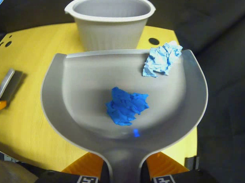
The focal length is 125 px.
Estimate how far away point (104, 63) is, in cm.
17.8
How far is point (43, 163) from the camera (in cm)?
25.6
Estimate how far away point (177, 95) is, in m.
0.16
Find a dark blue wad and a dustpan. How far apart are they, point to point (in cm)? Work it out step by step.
Dark blue wad: at (126, 105), depth ≈ 15.6 cm
Dustpan: at (90, 84), depth ≈ 17.1 cm
Offset across the image ≈ 5.9 cm
Depth offset = 17.1 − 15.6 = 1.5 cm
Straight-line distance = √(offset across the image² + depth offset²) = √(5.9² + 1.5²) = 6.1 cm
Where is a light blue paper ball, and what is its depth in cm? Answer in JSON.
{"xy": [161, 59], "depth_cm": 16.9}
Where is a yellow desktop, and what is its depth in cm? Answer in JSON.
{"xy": [27, 119], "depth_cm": 30.5}
